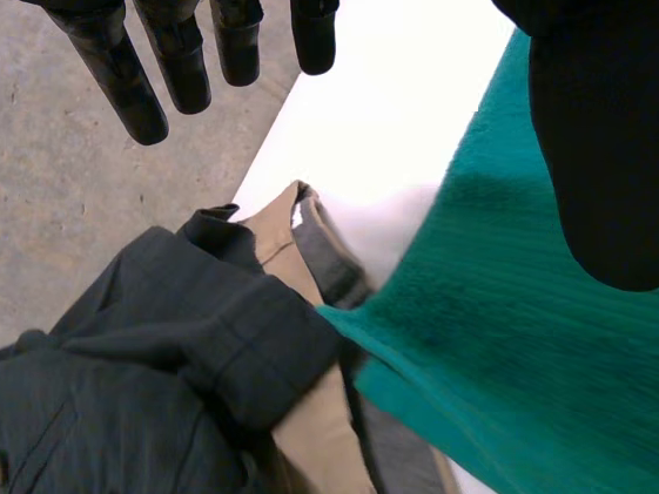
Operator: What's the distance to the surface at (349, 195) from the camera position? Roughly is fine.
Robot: The z-distance from the camera to the surface at (349, 195) is 339 mm.
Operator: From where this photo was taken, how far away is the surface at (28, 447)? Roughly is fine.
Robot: The surface at (28, 447) has a depth from the camera of 215 mm.
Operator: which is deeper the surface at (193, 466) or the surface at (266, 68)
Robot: Between the surface at (193, 466) and the surface at (266, 68), the one lying at greater depth is the surface at (266, 68).
